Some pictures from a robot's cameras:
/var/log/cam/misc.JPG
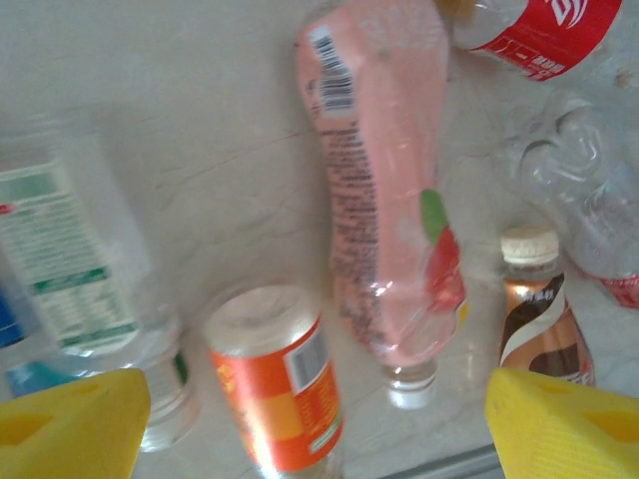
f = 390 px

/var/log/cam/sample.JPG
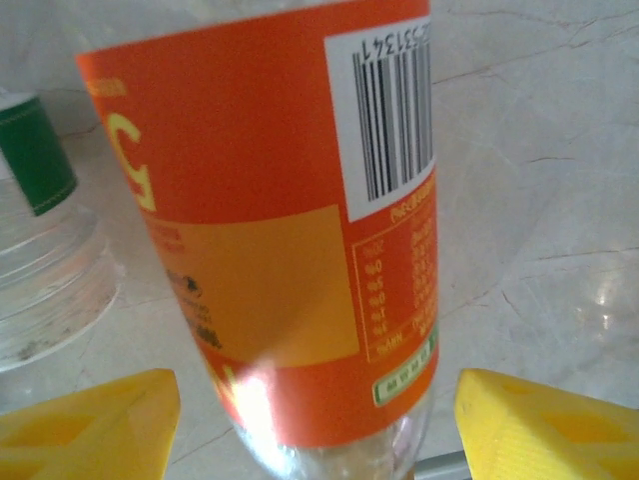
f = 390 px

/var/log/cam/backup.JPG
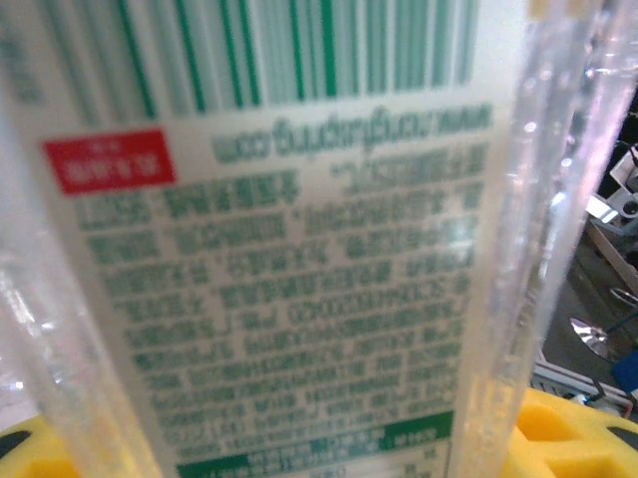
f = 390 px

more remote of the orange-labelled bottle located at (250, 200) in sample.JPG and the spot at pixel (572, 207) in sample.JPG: the spot at pixel (572, 207) in sample.JPG
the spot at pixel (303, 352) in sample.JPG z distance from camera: 6 cm
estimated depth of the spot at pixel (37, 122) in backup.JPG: 4 cm
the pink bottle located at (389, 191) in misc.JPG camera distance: 16 cm
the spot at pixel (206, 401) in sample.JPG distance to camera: 14 cm
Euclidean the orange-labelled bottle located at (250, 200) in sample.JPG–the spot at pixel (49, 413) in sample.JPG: 6 cm
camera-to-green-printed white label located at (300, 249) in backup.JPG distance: 5 cm
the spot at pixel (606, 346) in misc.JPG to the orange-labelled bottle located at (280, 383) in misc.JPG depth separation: 15 cm
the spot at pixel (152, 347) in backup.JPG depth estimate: 5 cm
